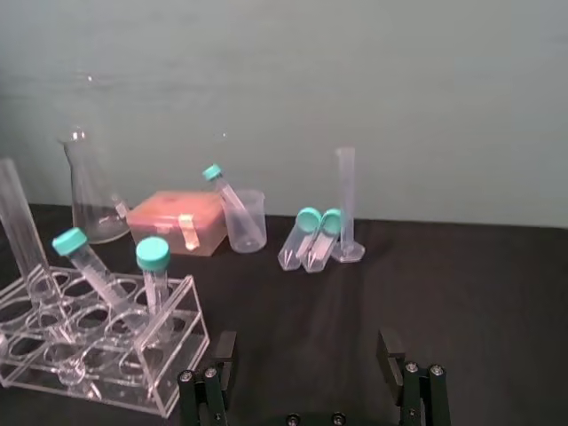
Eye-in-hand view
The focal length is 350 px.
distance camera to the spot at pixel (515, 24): 415mm
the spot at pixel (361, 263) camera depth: 418mm
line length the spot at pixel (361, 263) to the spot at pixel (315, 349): 141mm
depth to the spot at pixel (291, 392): 272mm
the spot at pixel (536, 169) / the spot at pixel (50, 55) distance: 800mm
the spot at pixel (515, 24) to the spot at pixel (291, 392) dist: 479mm
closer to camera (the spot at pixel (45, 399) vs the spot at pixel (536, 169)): the spot at pixel (45, 399)
